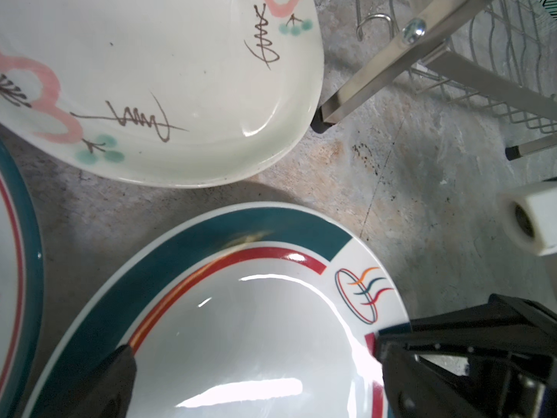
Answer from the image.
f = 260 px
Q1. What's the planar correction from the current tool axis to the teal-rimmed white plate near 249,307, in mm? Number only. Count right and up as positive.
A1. [-4, -22]

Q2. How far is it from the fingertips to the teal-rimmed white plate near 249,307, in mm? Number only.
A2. 48

